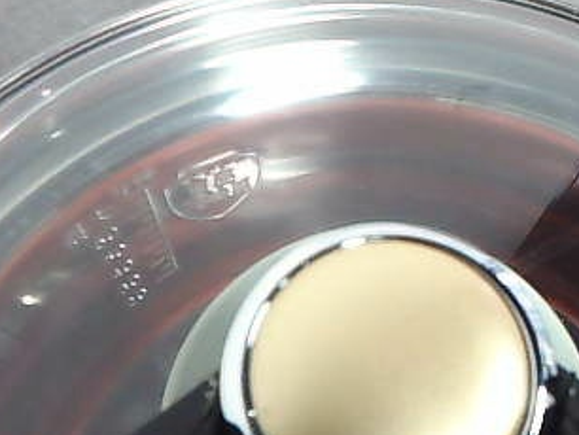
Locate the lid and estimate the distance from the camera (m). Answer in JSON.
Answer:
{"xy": [55, 314], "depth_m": 0.184}

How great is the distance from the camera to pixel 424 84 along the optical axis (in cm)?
19.0

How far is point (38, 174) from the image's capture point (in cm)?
18.3

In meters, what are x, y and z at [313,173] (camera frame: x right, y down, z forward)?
(0.005, -0.010, 0.193)

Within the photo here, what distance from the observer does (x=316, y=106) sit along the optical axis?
7.56 inches

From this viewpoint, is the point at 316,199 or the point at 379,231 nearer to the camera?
the point at 379,231

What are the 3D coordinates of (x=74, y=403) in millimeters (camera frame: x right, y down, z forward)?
(-44, 39, 185)

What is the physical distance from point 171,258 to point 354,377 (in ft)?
0.289

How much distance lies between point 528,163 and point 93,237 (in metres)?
0.095

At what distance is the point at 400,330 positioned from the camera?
0.368 feet

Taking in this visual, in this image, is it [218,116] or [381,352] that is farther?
[218,116]

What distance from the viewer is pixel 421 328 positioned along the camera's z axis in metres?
0.112

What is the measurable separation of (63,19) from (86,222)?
0.260m

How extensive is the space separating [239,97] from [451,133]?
0.048 meters

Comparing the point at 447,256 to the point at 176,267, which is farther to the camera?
the point at 176,267

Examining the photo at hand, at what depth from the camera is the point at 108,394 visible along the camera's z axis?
0.610ft

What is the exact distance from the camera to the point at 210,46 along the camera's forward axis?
7.54 inches

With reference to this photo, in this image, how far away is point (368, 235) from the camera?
120 millimetres
